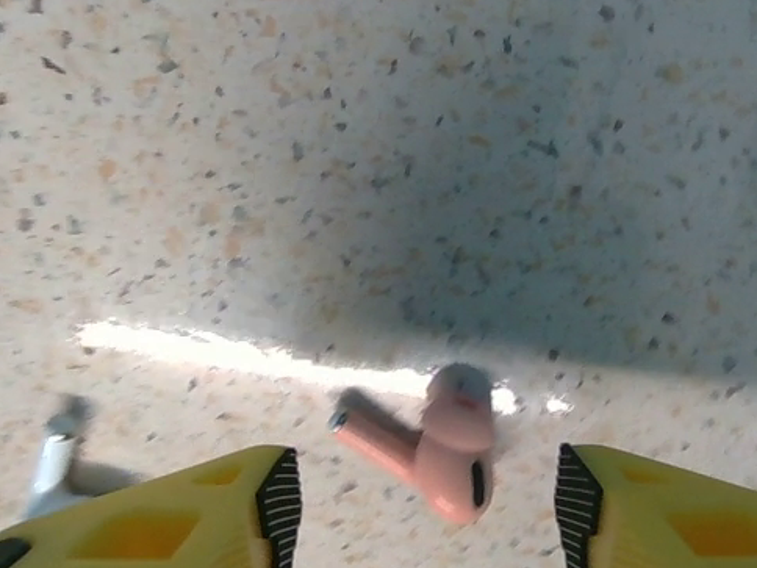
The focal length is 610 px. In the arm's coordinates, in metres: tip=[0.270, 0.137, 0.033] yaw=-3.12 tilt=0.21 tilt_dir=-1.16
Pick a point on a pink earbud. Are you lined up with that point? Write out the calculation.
Pink earbud: at (440, 451)
Where the gripper would land: (436, 400)
Error right in the picture ≈ 0.001 m
Error up in the picture ≈ -0.010 m
Picture right, in the arm's axes = (cos(yaw), sin(yaw)) = (cos(-3.12), sin(-3.12)) = (-1.000, -0.022)
Picture up, in the arm's axes = (-sin(yaw), cos(yaw)) = (0.022, -1.000)
Move = error right × picture right + error up × picture up = 0.001 × (-1.000, -0.022) + (-0.010) × (0.022, -1.000) = (-0.001, 0.010) m
Target = tip + move = (0.270, 0.137) + (-0.001, 0.010) = (0.269, 0.147) m
Length of the move = √((-0.001)² + 0.010²) = 0.010 m
Lined up (within 0.02 m)? 0.010 < 0.02, so yes
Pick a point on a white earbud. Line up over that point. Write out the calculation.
White earbud: at (53, 468)
Where the gripper would land: (436, 400)
Error right in the picture ≈ -0.078 m
Error up in the picture ≈ -0.018 m
Picture right, in the arm's axes = (cos(yaw), sin(yaw)) = (cos(-3.12), sin(-3.12)) = (-1.000, -0.022)
Picture up, in the arm's axes = (-sin(yaw), cos(yaw)) = (0.022, -1.000)
Move = error right × picture right + error up × picture up = -0.078 × (-1.000, -0.022) + (-0.018) × (0.022, -1.000) = (0.078, 0.020) m
Target = tip + move = (0.270, 0.137) + (0.078, 0.020) = (0.348, 0.157) m
Length of the move = √(0.078² + 0.020²) = 0.081 m
Lined up already (within 0.02 m)? 0.081 ≥ 0.02, so no
